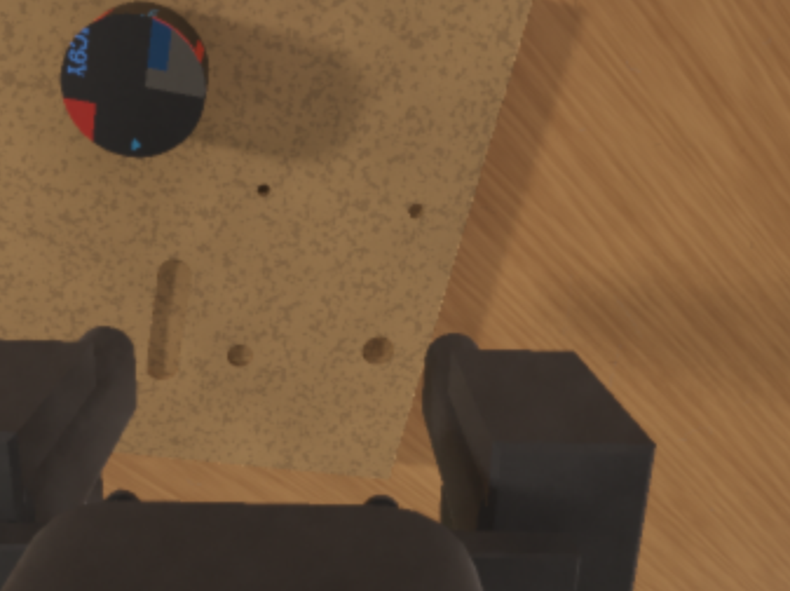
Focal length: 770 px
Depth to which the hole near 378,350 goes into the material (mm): 5
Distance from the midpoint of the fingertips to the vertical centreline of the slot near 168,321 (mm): 43
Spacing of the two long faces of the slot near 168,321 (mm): 11
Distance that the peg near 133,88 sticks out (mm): 28
